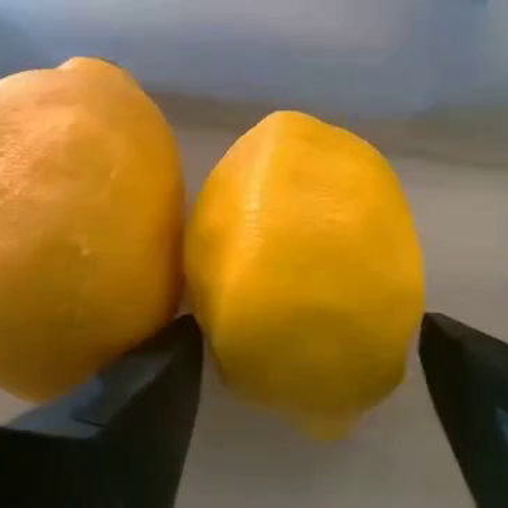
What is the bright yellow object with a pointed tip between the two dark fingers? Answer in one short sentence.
It is a lemon.
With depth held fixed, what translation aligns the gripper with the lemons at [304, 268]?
Slide 0.5 cm left and 2.4 cm up.
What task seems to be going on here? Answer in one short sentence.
The gripper seems to be picking up a piece of fruit.
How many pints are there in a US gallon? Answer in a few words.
Eight pints
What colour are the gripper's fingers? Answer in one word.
Black
